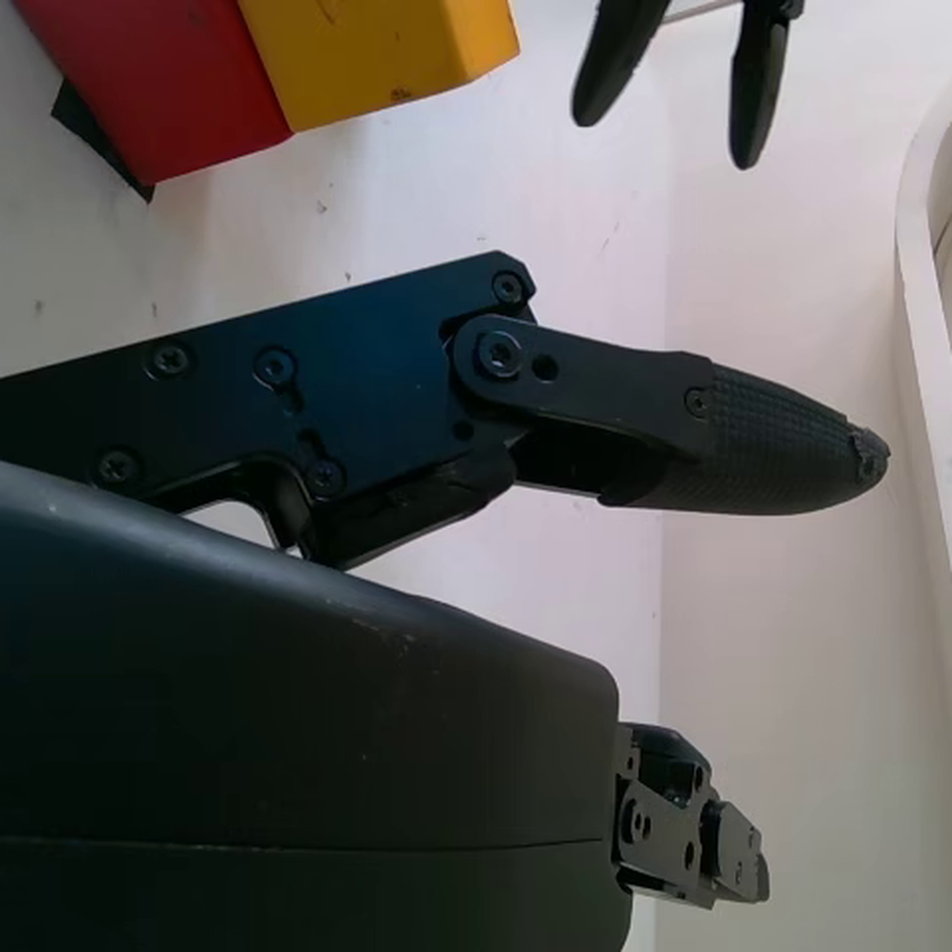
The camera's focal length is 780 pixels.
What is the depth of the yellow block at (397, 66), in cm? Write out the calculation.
True size ≈ 5.1 cm
Edges: (264, 66), (498, 66)
Size in the image = 498 - 264 = 234 px
Depth = focal length × true size / size in the image = 780 × 5.1 / 234 = 17.0 cm
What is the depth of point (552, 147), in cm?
48.6
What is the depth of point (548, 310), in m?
0.449
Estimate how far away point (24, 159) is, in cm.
16.8
